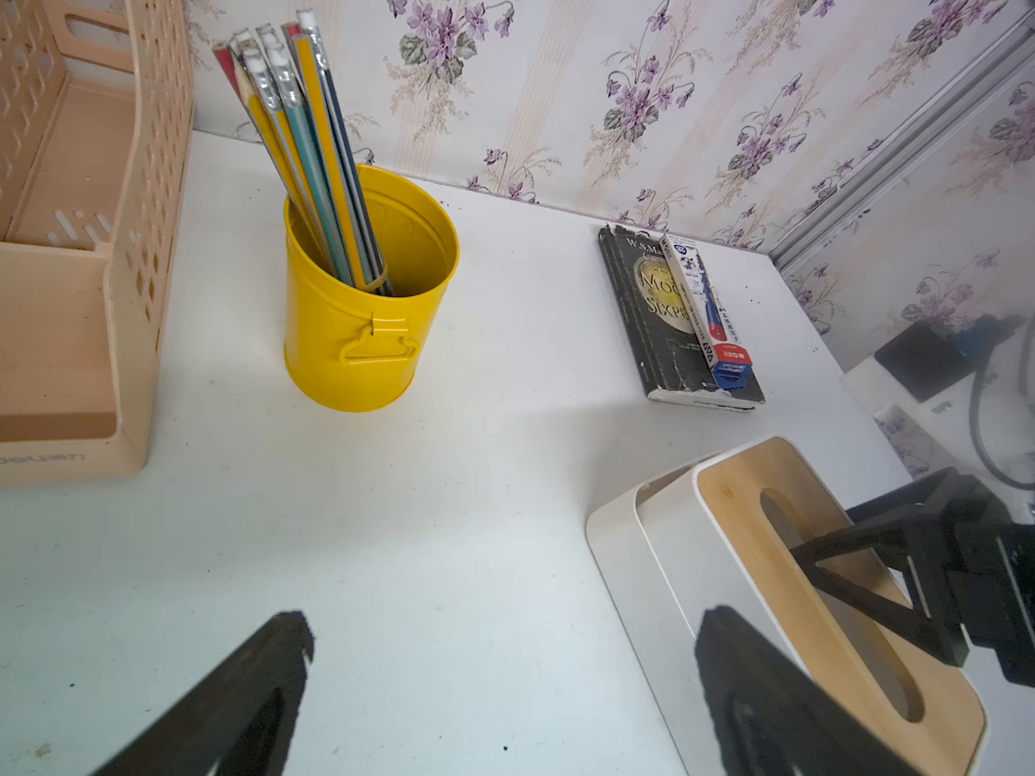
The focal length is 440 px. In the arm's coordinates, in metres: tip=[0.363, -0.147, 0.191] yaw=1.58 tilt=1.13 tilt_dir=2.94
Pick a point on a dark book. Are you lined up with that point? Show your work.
Dark book: pixel (668, 336)
Where the gripper would land if lowered straight down: (373, 678)
Offset right in the picture ~ 0.256 m
Offset up in the picture ~ 0.292 m
Picture right, in the arm's axes = (cos(yaw), sin(yaw)) = (cos(1.58), sin(1.58)) = (-0.009, 1.000)
Picture up, in the arm's axes = (-sin(yaw), cos(yaw)) = (-1.000, -0.009)
Move = offset right * picture right + offset up * picture up = 0.256 * (-0.009, 1.000) + 0.292 * (-1.000, -0.009) = (-0.294, 0.253) m
Target = tip + move = (0.363, -0.147) + (-0.294, 0.253) = (0.069, 0.106) m
Distance to move = sqrt((-0.294)**2 + 0.253**2) = 0.388 m
Lined up (within 0.02 m)? 0.388 >= 0.02, so no
